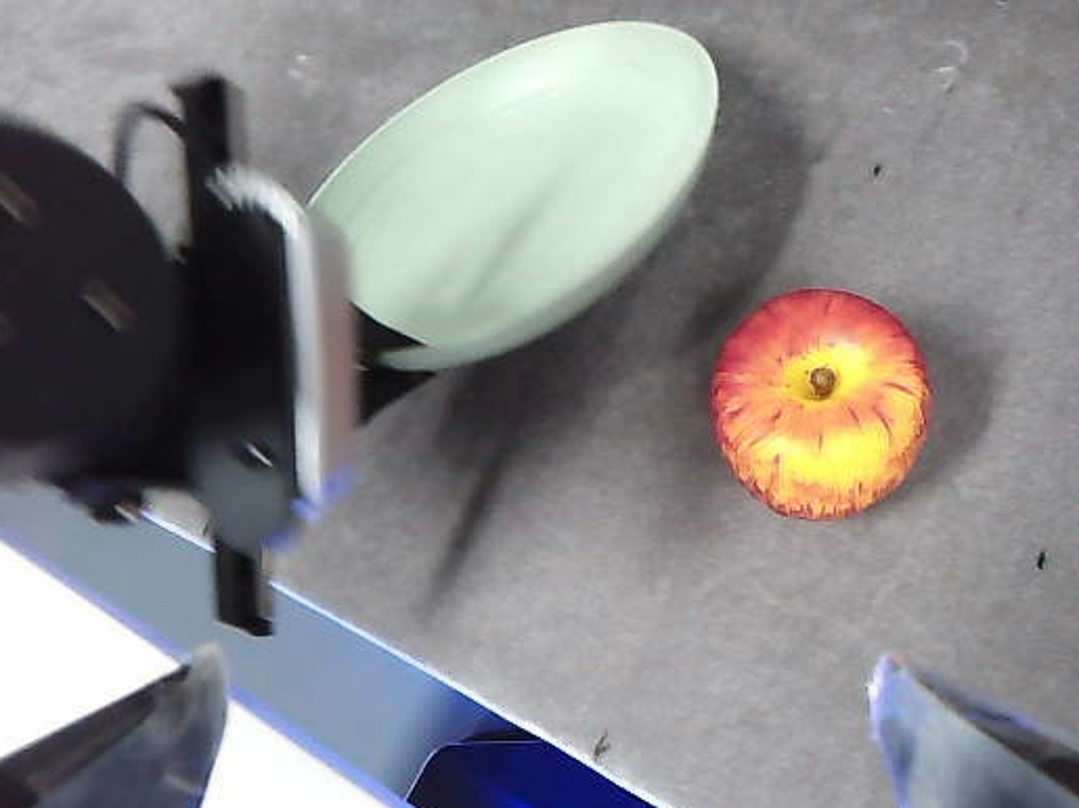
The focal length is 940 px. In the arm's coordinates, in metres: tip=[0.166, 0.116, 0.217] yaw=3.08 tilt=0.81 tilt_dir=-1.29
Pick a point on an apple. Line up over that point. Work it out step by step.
Apple: pixel (818, 405)
Going straight down, the gripper lands at: (758, 798)
Gap right in the picture ≈ 0.034 m
Gap up in the picture ≈ 0.109 m
Picture right, in the arm's axes = (cos(yaw), sin(yaw)) = (cos(3.08), sin(3.08)) = (-0.998, 0.062)
Picture up, in the arm's axes = (-sin(yaw), cos(yaw)) = (-0.062, -0.998)
Move = gap right · picture right + gap up · picture up = 0.034 · (-0.998, 0.062) + 0.109 · (-0.062, -0.998) = (-0.041, -0.107) m
Target = tip + move = (0.166, 0.116) + (-0.041, -0.107) = (0.125, 0.009) m
Distance to move = √((-0.041)² + (-0.107)²) = 0.115 m
Lined up already (within 0.02 m)? 0.115 ≥ 0.02, so no
